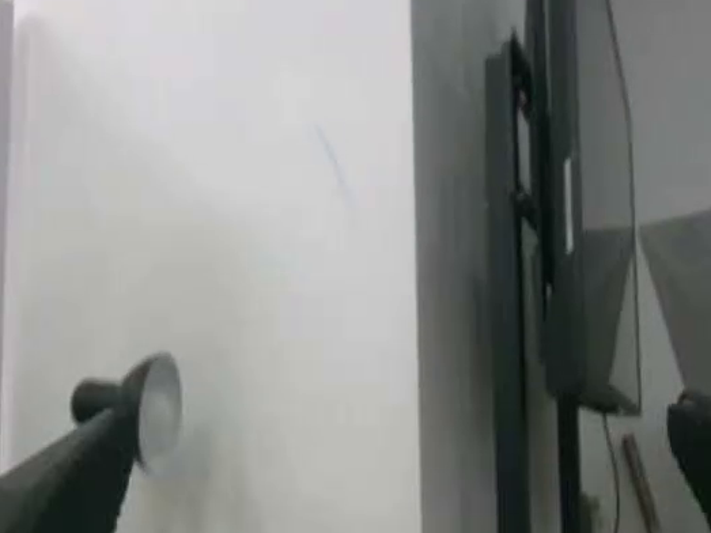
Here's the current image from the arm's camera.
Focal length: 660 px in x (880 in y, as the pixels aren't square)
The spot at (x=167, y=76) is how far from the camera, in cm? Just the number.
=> 103.6
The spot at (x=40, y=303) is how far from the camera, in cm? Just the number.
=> 113.3
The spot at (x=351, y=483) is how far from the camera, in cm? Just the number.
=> 86.6
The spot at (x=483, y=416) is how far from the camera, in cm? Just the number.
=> 101.9
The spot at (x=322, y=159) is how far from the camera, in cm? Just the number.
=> 91.2
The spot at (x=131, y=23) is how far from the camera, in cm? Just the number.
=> 107.4
